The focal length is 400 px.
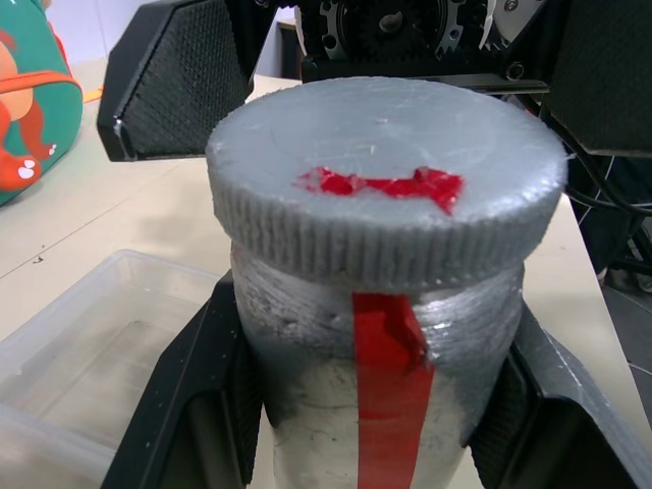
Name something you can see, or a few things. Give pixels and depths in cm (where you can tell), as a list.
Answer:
- jar (367,406)
- box (92,345): 22.1 cm

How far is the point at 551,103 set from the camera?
3.75 inches

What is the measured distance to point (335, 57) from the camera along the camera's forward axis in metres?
0.12

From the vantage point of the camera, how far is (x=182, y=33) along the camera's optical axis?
69 millimetres

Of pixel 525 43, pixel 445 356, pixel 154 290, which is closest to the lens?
pixel 445 356

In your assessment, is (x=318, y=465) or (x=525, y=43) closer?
(x=318, y=465)

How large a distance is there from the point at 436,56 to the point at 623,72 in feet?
0.18

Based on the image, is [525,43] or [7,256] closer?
[525,43]

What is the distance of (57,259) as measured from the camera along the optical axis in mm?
280

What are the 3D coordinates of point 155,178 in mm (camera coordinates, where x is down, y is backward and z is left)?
(-65, -386, 164)

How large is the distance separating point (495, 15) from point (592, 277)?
0.28m

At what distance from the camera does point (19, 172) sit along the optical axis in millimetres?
310

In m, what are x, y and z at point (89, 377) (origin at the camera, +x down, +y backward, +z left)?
(0.068, -0.205, 0.122)

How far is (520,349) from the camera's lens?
0.06 meters

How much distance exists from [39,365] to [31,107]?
0.22 metres

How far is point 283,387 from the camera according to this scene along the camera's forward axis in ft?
0.21

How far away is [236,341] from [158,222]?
0.957 ft

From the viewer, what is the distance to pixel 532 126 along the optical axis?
0.06 meters
